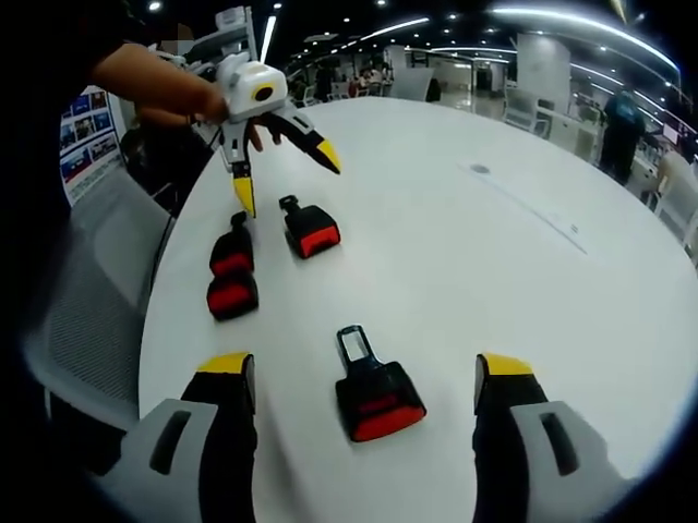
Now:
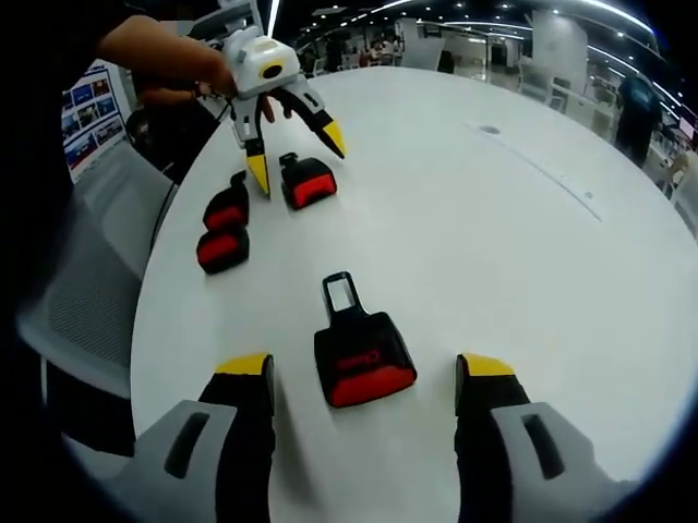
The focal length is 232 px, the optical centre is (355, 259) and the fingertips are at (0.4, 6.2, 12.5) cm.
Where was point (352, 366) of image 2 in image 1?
[371, 409]
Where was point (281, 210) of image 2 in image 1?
[287, 258]
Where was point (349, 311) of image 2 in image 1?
[363, 361]
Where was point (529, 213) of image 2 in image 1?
[518, 256]
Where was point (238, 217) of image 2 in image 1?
[244, 263]
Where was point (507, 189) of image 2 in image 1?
[498, 233]
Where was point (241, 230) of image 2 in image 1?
[248, 277]
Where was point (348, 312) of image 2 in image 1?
[363, 362]
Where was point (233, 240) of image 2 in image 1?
[244, 289]
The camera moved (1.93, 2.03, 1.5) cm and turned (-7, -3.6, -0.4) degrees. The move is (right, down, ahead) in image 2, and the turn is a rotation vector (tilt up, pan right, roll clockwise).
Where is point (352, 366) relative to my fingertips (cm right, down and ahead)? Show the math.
Match in image 1: (371, 409)
Lens distortion: too large to triangulate
Estimated depth ≈ 10.2 cm
Right of the camera ≈ -0.1 cm
Down from the camera ≈ 5.1 cm
Offset = (right, down, depth) - fingertips = (-0.1, 5.1, 10.2) - (0.4, 6.2, 12.5) = (-0.5, -1.1, -2.3) cm
Between the fingers? maybe
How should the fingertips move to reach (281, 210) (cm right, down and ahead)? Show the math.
Match in image 1: (287, 258)
Lens distortion: too large to triangulate
Estimated depth ≈ 24.4 cm
Right of the camera ≈ -8.1 cm
Down from the camera ≈ -5.4 cm
Offset = (right, down, depth) - fingertips = (-8.1, -5.4, 24.4) - (0.4, 6.2, 12.5) = (-8.5, -11.6, 11.9) cm
Between the fingers? no
